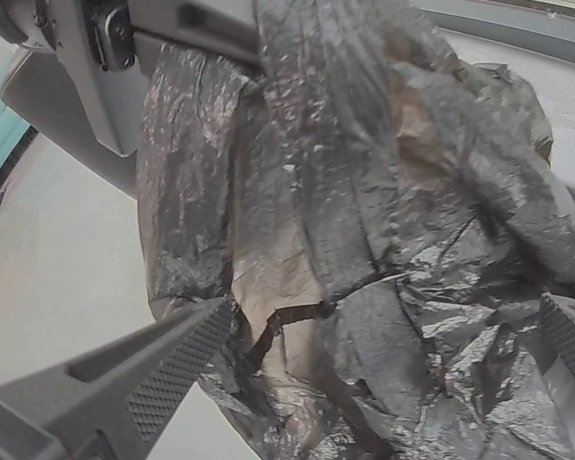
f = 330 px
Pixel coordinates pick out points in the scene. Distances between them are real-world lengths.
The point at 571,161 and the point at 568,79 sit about 6.5 in from each other.
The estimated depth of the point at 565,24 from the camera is 13.5 in.
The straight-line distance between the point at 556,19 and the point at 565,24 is 0.9 in.
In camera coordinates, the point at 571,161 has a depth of 13.1 in.
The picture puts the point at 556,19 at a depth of 14.0 in.
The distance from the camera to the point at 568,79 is 14.2 in.
